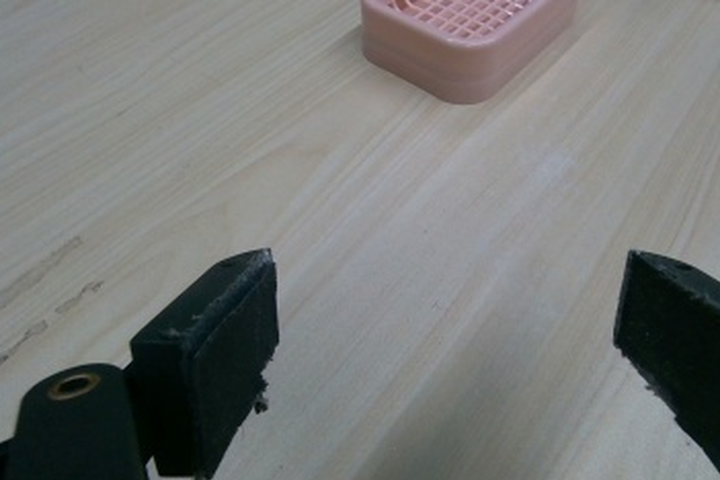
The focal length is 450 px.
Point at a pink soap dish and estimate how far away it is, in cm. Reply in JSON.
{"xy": [454, 46], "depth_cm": 21.3}
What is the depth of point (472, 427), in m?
0.158
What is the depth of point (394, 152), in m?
0.223
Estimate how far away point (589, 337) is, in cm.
17.5
